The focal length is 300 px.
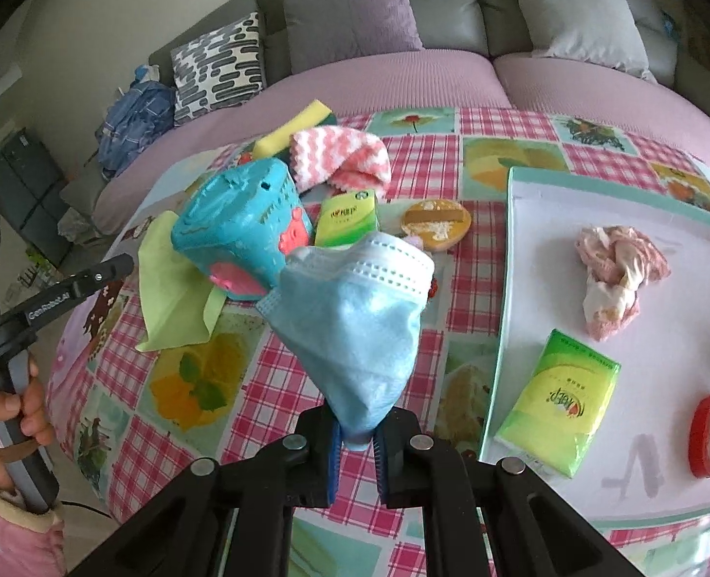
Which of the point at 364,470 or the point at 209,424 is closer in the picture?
the point at 364,470

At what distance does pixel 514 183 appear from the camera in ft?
0.668

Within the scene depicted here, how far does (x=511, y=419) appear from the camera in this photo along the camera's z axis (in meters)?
0.113

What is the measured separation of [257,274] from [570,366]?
19.1 cm

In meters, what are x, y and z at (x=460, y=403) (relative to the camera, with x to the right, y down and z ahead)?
(0.058, 0.062, 0.147)

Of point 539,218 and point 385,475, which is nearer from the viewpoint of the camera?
point 385,475

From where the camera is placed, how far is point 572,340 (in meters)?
0.120

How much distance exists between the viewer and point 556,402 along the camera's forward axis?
0.107 m

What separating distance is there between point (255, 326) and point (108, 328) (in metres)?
0.256

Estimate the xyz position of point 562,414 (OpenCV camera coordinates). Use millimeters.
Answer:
(95, 56, 103)

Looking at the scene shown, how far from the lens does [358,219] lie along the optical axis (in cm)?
22.0

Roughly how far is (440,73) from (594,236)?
509mm

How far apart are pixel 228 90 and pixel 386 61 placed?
1.858 feet

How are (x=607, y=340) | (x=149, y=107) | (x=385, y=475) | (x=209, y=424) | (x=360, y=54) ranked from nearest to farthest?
(x=385, y=475) < (x=607, y=340) < (x=209, y=424) < (x=360, y=54) < (x=149, y=107)

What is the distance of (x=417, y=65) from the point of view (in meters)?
0.522

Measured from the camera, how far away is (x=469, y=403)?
14.6 centimetres

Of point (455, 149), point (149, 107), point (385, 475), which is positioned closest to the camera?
point (385, 475)

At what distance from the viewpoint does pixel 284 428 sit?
0.549 ft

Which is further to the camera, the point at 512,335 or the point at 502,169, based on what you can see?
the point at 502,169

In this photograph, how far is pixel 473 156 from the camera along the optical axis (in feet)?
0.878

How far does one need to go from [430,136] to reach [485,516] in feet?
1.150

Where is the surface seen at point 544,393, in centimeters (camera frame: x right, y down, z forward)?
(8.8, 4.7, 11.2)

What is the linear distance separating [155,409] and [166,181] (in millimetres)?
493
